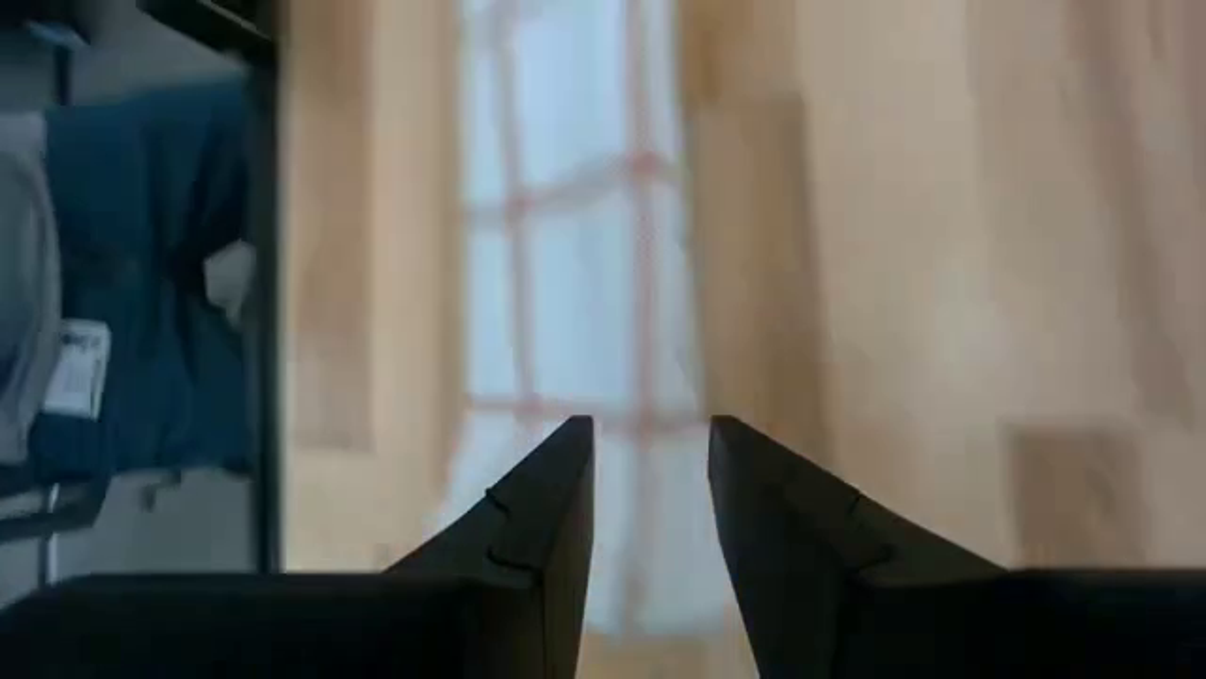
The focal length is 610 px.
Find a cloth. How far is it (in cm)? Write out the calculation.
Location: (144, 151)
Endpoints: (136, 97), (136, 468)
Size in the image = 468 - 97 = 371 px
Actual size ≈ 42.4 cm
Depth = focal length × actual size / size in the image = 610 × 42.4 / 371 = 69.7 cm
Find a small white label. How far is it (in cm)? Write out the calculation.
Location: (78, 383)
Endpoints: (70, 415), (87, 320)
Size in the image = √((87 - 70)² + (415 - 320)²) = 97 px
Actual size ≈ 10.4 cm
Depth = focal length × actual size / size in the image = 610 × 10.4 / 97 = 65.4 cm
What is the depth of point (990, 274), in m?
0.18
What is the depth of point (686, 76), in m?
0.22
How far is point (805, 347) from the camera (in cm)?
19.6
